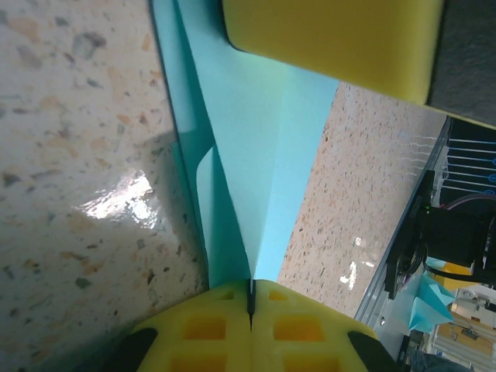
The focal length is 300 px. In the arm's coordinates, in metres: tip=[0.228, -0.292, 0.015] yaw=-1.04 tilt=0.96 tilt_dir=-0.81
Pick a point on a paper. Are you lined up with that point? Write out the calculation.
Paper: pixel (250, 112)
Going straight down, the gripper lands at: (236, 288)
Gap right in the picture ≈ 0.000 m
Gap up in the picture ≈ 0.055 m
Picture right, in the arm's axes = (cos(yaw), sin(yaw)) = (cos(-1.04), sin(-1.04)) = (0.506, -0.862)
Picture up, in the arm's axes = (-sin(yaw), cos(yaw)) = (0.862, 0.506)
Move = gap right × picture right + gap up × picture up = 0.000 × (0.506, -0.862) + 0.055 × (0.862, 0.506) = (0.047, 0.028) m
Target = tip + move = (0.228, -0.292) + (0.047, 0.028) = (0.275, -0.264) m
Distance to move = √(0.047² + 0.028²) = 0.055 m
Lined up (within 0.02 m)? 0.055 ≥ 0.02, so no
